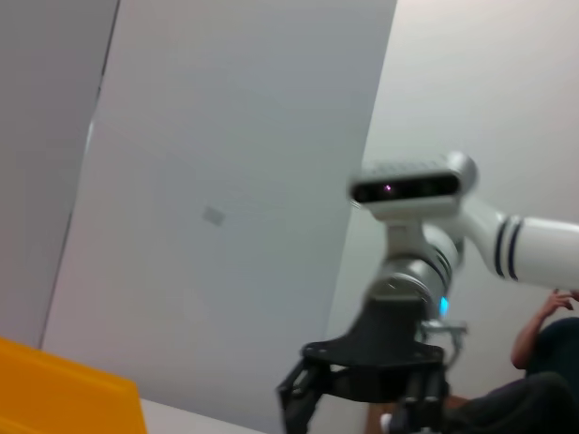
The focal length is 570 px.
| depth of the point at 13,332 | 76cm |
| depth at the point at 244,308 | 86cm |
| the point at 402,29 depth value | 250cm |
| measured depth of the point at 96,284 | 85cm |
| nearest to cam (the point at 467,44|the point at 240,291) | The point at 240,291 |
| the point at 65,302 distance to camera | 84cm |
